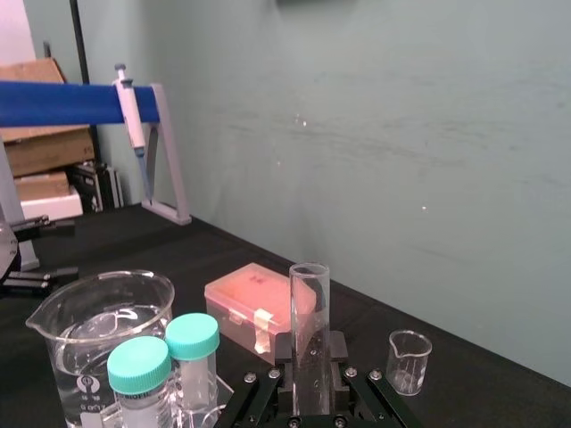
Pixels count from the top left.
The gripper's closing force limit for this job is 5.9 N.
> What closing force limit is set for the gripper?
The gripper's closing force limit is 5.9 N.
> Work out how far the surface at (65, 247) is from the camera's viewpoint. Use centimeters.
Around 62.5 cm.
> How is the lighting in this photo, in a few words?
Fairly even indoor light
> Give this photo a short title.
Robot Gripper at a Lab Bench
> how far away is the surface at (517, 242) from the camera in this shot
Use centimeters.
Around 60.6 cm.
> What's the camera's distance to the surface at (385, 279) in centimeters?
Around 81.4 cm.
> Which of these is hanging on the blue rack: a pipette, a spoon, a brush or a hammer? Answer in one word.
Pipette
